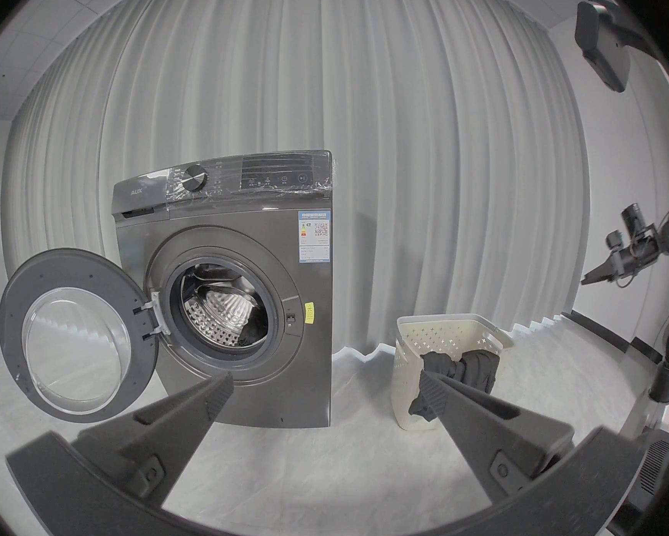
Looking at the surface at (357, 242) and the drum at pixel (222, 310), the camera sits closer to the drum at pixel (222, 310).
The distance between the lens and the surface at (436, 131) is 748 millimetres.
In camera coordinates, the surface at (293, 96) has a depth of 706 millimetres.
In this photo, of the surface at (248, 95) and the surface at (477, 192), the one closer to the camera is the surface at (248, 95).
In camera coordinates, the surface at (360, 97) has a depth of 725 millimetres.
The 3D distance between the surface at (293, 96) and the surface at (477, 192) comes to 972 millimetres.
